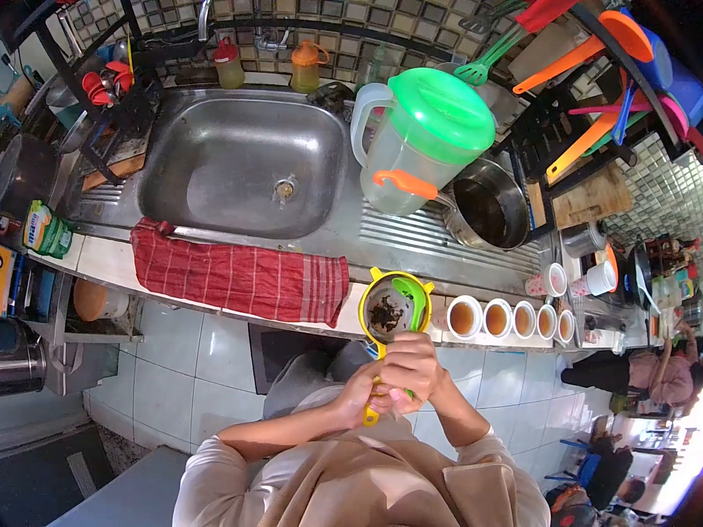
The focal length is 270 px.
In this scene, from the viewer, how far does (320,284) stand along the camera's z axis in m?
0.459

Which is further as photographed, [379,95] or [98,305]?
[98,305]

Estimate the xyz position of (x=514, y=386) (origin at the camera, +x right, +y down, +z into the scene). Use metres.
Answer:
(1.104, 0.802, 1.429)

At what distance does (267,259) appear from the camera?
17.62 inches

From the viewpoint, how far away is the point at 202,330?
119.1 centimetres

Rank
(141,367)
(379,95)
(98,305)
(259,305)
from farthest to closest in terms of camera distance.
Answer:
(141,367) > (98,305) > (259,305) > (379,95)

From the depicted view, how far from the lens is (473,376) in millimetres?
1426

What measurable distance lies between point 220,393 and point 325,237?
3.592 feet

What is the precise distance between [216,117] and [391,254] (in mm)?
599

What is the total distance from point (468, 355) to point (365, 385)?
1386 millimetres

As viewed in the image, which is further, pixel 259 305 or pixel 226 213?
pixel 226 213

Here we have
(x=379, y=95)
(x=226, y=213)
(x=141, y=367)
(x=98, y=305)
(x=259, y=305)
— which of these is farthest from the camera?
(x=141, y=367)

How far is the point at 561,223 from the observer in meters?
0.418

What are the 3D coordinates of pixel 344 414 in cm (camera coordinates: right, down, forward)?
(-0.6, 18.1, 28.8)

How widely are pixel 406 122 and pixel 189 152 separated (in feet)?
1.913

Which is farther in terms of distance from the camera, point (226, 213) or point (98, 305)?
point (98, 305)

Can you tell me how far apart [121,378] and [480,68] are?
192.3 centimetres

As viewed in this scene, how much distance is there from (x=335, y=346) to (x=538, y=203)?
0.985 meters

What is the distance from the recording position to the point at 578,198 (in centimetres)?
39.7

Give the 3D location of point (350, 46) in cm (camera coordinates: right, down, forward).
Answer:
(0.7, -50.4, 47.6)

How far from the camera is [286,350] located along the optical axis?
120.5cm

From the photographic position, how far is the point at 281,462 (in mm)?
219

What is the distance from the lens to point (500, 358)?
1.462m
